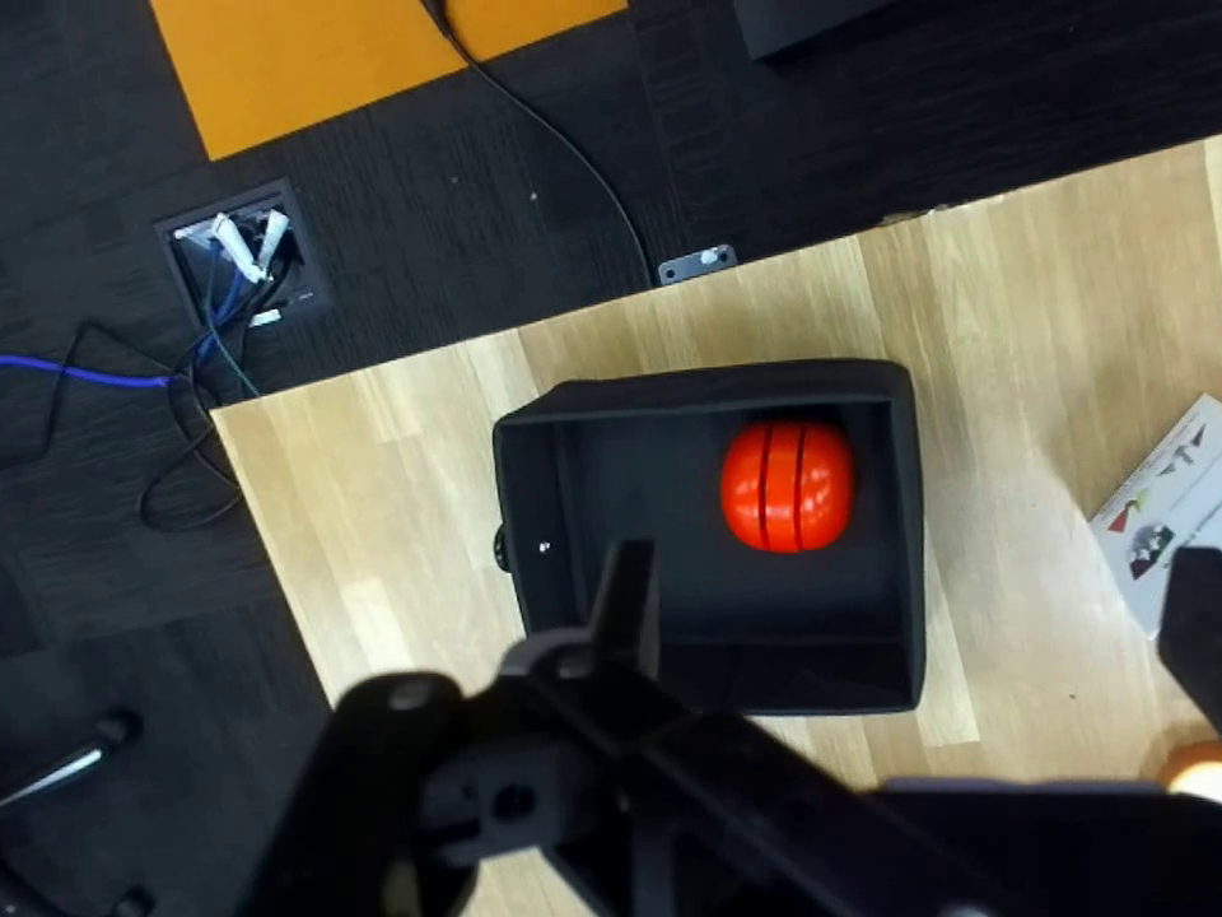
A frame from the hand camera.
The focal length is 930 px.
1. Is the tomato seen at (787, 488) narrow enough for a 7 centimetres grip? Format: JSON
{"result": true}
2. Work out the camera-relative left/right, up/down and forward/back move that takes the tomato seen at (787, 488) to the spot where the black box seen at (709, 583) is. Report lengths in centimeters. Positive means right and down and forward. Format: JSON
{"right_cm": -3.3, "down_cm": 4.7, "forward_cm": 7.4}
